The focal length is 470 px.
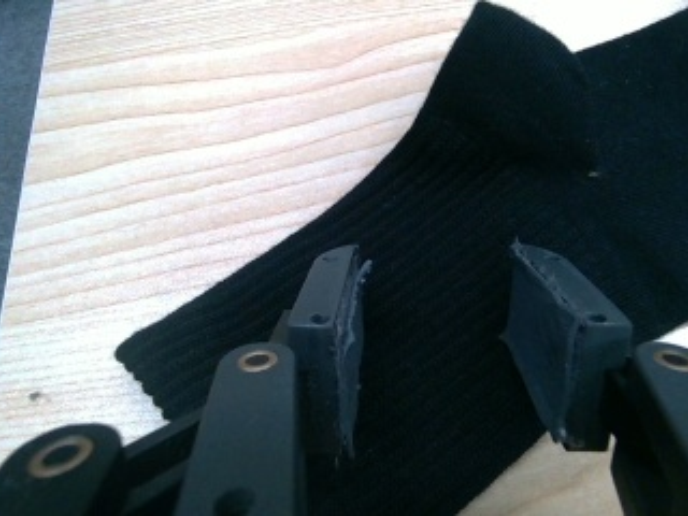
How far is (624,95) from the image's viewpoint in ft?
0.436

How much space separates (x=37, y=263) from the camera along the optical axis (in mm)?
133

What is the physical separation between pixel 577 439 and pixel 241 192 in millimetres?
103

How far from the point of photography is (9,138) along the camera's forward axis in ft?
3.911

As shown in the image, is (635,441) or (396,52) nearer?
(635,441)

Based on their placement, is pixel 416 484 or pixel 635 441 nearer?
pixel 635 441

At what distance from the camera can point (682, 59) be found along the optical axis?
0.439ft

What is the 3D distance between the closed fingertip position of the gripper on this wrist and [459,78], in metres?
0.053

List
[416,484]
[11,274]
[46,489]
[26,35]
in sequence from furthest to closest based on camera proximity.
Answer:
[26,35], [11,274], [416,484], [46,489]

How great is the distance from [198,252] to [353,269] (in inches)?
2.12

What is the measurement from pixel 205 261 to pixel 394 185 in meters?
0.054

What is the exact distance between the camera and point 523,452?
8.8 centimetres

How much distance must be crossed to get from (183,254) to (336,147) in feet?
0.170

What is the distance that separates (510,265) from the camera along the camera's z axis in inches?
3.95

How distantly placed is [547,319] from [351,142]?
0.082m

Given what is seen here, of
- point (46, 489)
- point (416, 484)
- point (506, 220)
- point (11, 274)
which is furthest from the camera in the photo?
point (11, 274)

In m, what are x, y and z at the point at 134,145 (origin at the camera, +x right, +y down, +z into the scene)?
(-0.062, -0.034, 0.146)

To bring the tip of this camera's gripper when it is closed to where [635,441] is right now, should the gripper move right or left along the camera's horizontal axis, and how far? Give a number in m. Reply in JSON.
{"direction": "right", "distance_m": 0.020}

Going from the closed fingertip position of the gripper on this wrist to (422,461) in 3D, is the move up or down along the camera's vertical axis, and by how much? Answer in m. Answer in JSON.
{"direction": "down", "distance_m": 0.030}

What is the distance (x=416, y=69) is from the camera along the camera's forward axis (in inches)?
5.75

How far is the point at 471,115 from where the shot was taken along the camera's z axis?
0.378 ft

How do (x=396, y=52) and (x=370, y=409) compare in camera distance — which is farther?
(x=396, y=52)

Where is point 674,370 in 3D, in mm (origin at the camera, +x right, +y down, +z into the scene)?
(45, 15, 59)

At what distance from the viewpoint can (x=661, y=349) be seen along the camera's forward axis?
0.063m

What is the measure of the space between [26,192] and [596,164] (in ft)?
0.526

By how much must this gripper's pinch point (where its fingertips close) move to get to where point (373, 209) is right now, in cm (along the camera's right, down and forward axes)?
(-1.3, -1.9, 0.1)

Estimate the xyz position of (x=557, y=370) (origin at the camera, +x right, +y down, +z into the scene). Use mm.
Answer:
(34, 18, 72)
